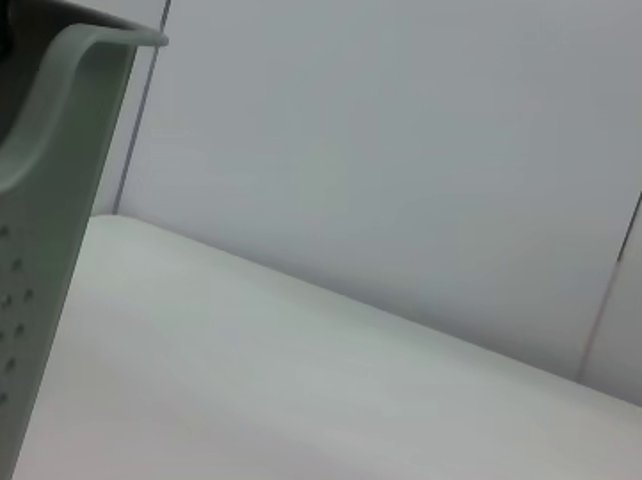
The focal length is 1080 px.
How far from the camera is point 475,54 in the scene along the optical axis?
0.796 metres

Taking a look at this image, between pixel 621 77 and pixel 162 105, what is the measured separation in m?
0.347

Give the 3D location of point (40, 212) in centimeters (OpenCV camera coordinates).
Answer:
(-7.2, -0.7, 27.3)

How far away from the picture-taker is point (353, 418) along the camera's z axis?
0.591 metres

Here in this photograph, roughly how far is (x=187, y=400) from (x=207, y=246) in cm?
31.4

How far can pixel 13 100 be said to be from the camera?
340mm

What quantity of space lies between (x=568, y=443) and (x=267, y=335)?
190 mm

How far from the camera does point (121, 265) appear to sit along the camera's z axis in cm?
73.6

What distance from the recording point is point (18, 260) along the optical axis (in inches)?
10.72

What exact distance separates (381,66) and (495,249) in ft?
0.528

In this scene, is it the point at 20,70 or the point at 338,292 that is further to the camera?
the point at 338,292

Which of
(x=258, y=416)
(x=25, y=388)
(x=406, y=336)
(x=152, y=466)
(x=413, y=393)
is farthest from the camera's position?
(x=406, y=336)

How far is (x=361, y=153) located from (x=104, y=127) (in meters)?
0.547

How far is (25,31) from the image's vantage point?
0.337m

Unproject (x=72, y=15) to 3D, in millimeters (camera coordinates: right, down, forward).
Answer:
(-77, -70, 329)

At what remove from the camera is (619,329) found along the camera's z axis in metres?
0.807

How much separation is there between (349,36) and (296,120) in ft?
0.249

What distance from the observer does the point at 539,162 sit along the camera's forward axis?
800 mm

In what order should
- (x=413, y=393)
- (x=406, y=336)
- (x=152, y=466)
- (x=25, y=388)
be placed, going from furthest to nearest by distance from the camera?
(x=406, y=336) > (x=413, y=393) > (x=152, y=466) > (x=25, y=388)

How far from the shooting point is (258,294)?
0.766 metres

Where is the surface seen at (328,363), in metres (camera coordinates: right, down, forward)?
(0.004, 0.075, 0.666)

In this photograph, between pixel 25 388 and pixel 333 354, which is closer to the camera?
pixel 25 388
